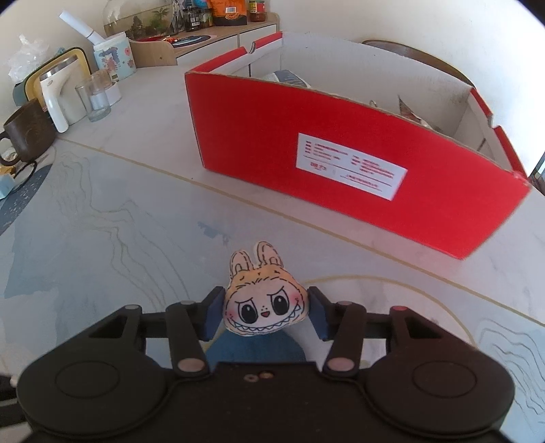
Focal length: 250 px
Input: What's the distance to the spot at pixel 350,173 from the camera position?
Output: Approximately 7.0 in.
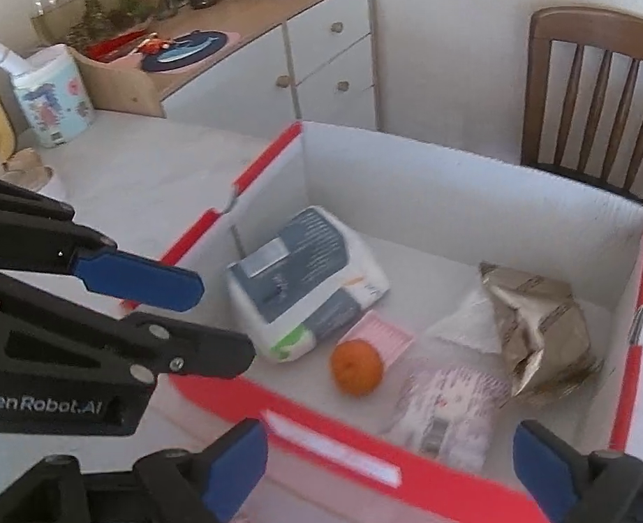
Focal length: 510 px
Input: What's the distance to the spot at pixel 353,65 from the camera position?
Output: Approximately 41.6 in.
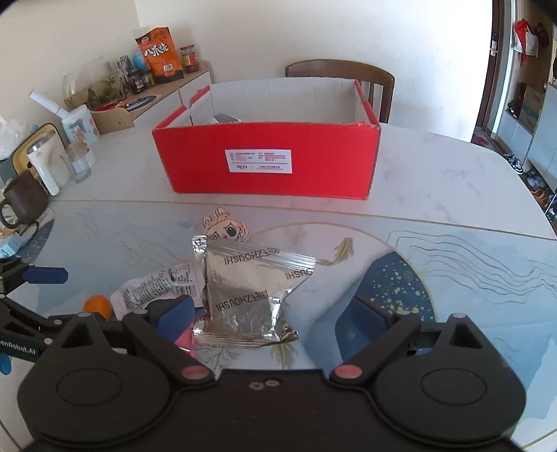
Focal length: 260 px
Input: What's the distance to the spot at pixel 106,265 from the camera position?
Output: Approximately 11.4 in.
